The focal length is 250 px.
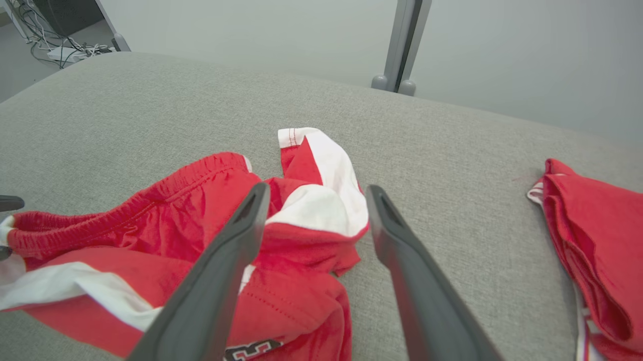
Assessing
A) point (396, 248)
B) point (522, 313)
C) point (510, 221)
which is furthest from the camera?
point (510, 221)

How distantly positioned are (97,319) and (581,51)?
2.480 ft

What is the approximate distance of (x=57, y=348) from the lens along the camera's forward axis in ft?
0.518

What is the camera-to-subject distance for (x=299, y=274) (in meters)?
0.132

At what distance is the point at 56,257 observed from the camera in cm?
15.7

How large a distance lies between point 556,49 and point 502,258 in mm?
514

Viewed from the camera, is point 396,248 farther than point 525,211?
No

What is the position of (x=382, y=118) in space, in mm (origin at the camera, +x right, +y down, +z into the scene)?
(80, -73, 308)

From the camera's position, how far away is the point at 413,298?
6.3 cm

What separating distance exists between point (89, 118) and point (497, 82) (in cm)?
74.3

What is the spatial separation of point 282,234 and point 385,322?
0.096 m

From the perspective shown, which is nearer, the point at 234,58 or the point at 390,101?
the point at 390,101

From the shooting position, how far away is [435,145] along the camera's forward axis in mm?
273

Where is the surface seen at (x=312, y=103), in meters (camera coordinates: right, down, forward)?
(-0.008, -0.098, 0.329)

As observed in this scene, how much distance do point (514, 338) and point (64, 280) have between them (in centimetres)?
26.9

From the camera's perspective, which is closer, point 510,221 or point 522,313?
point 522,313

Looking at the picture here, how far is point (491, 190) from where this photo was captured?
23.0cm

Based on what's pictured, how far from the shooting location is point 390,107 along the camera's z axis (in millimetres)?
332

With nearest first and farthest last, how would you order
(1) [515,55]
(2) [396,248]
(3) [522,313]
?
(2) [396,248] < (3) [522,313] < (1) [515,55]

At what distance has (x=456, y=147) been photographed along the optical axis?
271 millimetres

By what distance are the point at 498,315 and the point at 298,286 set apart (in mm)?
143

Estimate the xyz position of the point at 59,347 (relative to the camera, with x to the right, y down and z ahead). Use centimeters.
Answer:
(-18.1, 12.0, 15.8)

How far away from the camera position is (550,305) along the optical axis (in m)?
0.164
